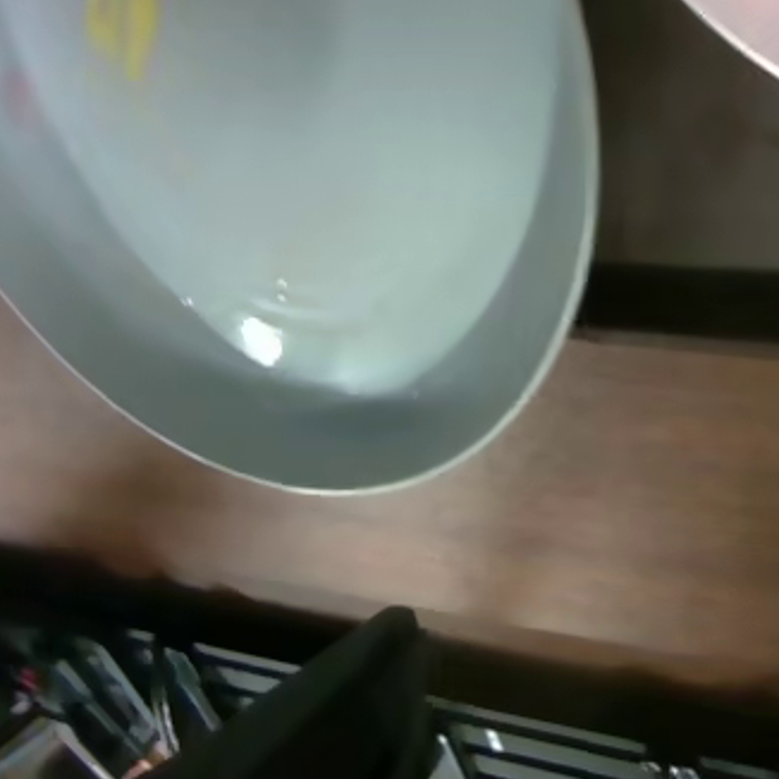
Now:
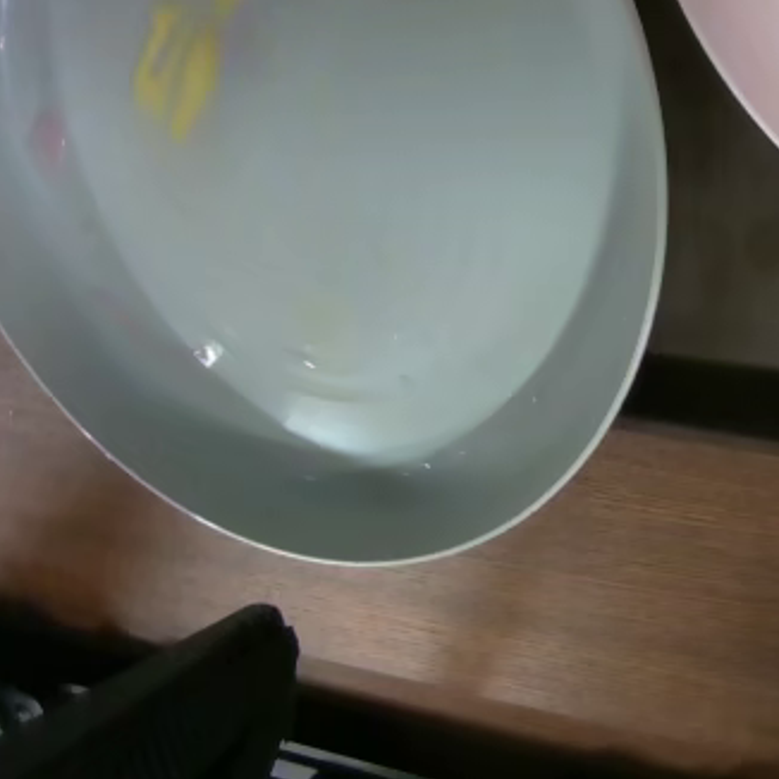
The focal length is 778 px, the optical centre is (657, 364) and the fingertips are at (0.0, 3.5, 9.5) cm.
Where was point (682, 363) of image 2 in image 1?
[650, 271]
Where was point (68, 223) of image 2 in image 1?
[44, 178]
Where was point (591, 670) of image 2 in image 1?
[601, 591]
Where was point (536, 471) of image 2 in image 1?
[502, 391]
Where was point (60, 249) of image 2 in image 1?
[42, 205]
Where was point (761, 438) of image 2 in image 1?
[729, 340]
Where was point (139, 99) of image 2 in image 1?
[92, 39]
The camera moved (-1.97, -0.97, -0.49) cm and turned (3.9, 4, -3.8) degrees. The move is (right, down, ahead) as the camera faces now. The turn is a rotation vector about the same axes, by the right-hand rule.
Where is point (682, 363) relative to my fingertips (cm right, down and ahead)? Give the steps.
In image 1: (650, 271)
Lens distortion: small
Corrected for the turn = (650, 271) rotated by (-3.9, -4, 3.8) degrees = (600, 322)
Shift in x = 600 - 682 = -82 px
Pixels from centre = 600 - 657 = -57 px
Depth = (focal length × move right - pixels from centre × move ahead) / shift = (778 × (-1.97) - (-57) × (-0.49)) / (-82) = (-1532.66 - 27.93) / (-82) = -1560.59 / (-82) = 19.0 cm
Right of the camera = (x - centre x) × depth / focal length = (682 - 657) × 19.0 / 778 = 0.6 cm
Down from the camera = (y - centre y) × depth / focal length = (363 - 364) × 19.0 / 778 = 0.0 cm
From the fingertips = (right, down, depth) - fingertips = (0.6, 0.0, 19.0) - (0.0, 3.5, 9.5) = (0.6, -3.5, 9.5) cm
Would the fingertips close on that exact spot? no
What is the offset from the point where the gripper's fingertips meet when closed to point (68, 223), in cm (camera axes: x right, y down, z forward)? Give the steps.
In image 1: (44, 178)
Lens distortion: small
Corrected for the turn = (44, 178) rotated by (-3.9, -4, 3.8) degrees = (-25, 180)
Shift in x = -25 - 68 = -93 px
Pixels from centre = -25 - 657 = -682 px
Depth = (focal length × move right - pixels from centre × move ahead) / shift = (778 × (-1.97) - (-682) × (-0.49)) / (-93) = (-1532.66 - 334.18) / (-93) = -1866.84 / (-93) = 20.1 cm
Right of the camera ≈ -15.4 cm
Down from the camera ≈ -3.7 cm
From the fingertips = (right, down, depth) - fingertips = (-15.4, -3.7, 20.1) - (0.0, 3.5, 9.5) = (-15.4, -7.2, 10.6) cm
Would the fingertips close on that exact spot? no
